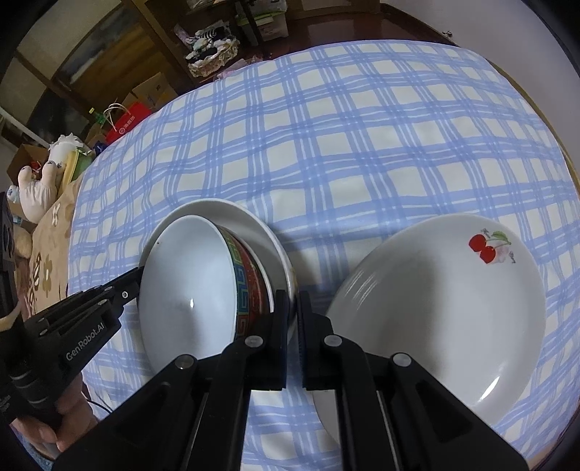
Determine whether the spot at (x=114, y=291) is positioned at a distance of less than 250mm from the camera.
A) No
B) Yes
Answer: B
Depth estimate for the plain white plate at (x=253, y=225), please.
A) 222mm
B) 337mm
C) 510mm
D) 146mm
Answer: D
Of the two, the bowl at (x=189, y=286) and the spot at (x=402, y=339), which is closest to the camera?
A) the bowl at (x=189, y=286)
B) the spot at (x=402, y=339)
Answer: B
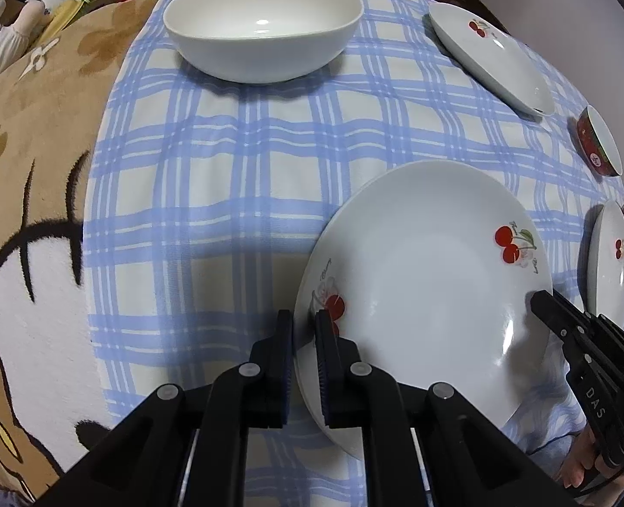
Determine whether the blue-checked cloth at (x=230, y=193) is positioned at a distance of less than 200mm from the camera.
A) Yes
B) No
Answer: A
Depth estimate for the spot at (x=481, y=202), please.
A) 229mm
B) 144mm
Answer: B
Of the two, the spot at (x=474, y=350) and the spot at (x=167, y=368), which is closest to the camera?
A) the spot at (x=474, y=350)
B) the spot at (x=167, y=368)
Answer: B
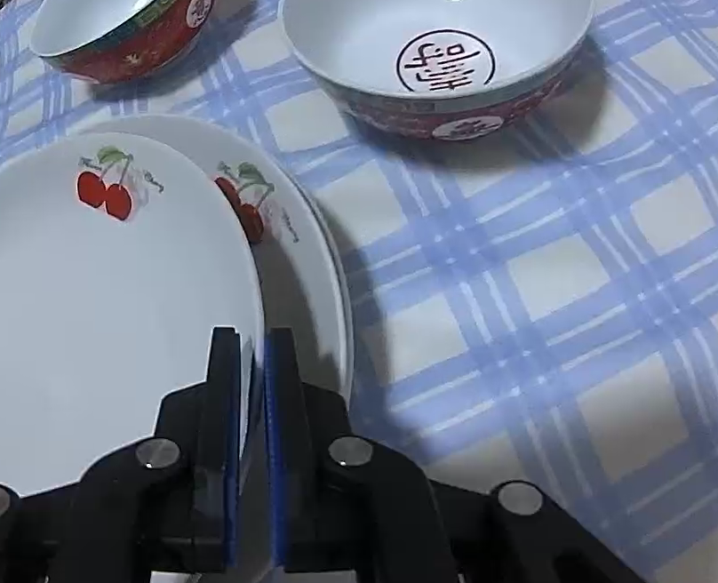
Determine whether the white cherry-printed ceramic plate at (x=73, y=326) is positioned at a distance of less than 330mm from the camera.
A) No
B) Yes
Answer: B
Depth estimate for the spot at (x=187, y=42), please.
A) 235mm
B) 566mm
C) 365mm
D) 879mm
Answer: A
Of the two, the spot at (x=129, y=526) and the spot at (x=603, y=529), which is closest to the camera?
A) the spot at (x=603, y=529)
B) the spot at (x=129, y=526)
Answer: B
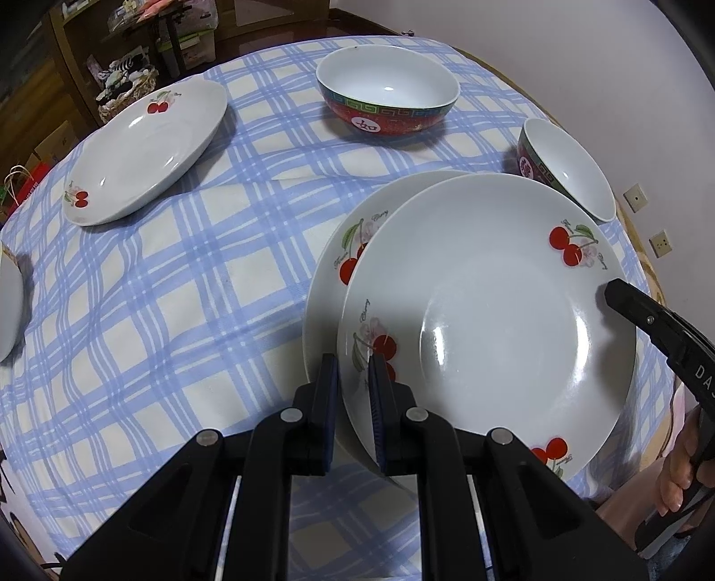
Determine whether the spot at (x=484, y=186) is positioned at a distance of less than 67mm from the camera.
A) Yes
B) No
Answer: B
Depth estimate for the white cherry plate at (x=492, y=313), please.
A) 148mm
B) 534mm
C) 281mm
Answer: A
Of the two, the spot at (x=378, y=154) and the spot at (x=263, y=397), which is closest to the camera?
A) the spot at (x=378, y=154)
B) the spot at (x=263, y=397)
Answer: B
